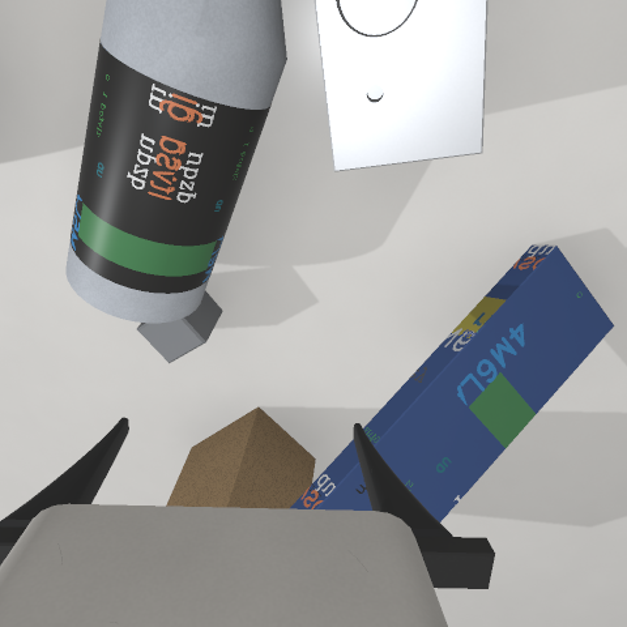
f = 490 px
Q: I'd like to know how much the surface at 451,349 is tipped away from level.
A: 89 deg.
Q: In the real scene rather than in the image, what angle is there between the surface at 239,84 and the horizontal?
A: 46 deg.
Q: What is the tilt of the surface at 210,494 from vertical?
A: 0 deg.
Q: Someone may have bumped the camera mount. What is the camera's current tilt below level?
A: 58 deg.
